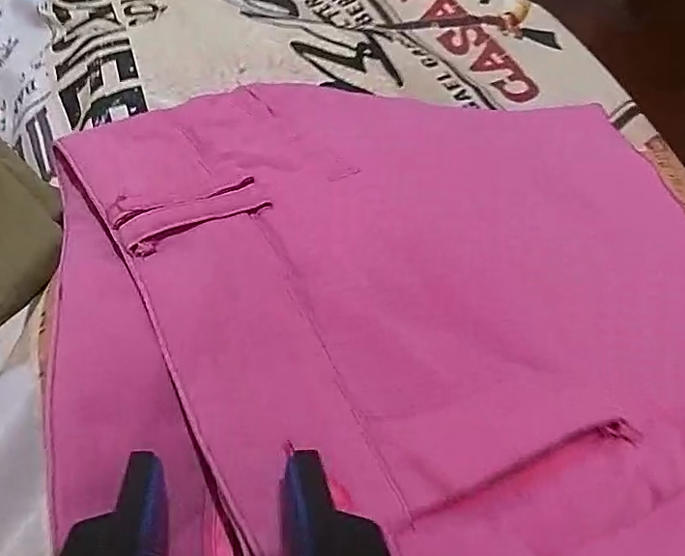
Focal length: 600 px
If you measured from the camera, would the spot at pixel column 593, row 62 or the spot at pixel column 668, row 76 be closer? The spot at pixel column 593, row 62
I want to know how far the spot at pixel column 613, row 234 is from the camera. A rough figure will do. 10 inches
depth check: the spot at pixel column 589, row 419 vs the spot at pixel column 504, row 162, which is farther The spot at pixel column 504, row 162
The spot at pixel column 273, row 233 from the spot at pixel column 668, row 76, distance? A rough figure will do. 78 inches
